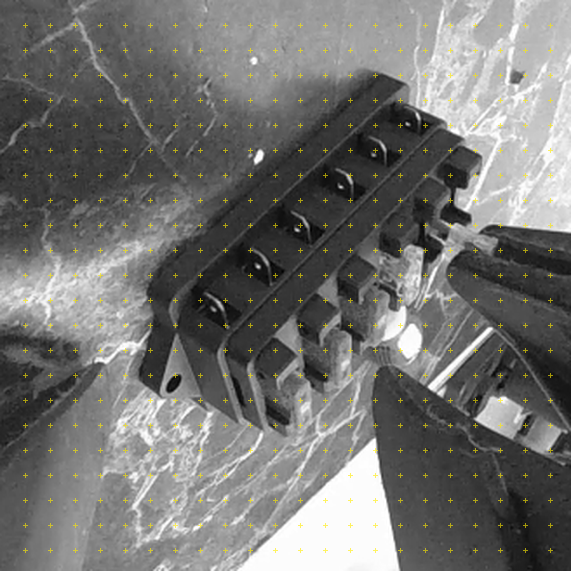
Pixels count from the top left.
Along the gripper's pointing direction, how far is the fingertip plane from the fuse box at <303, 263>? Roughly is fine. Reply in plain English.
I'd say 23 mm.
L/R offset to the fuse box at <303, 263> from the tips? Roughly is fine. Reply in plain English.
Looks like 20 mm right.
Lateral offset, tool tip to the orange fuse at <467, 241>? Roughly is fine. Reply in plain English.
64 mm right, roughly.
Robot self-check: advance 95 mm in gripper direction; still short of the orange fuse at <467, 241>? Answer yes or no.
no
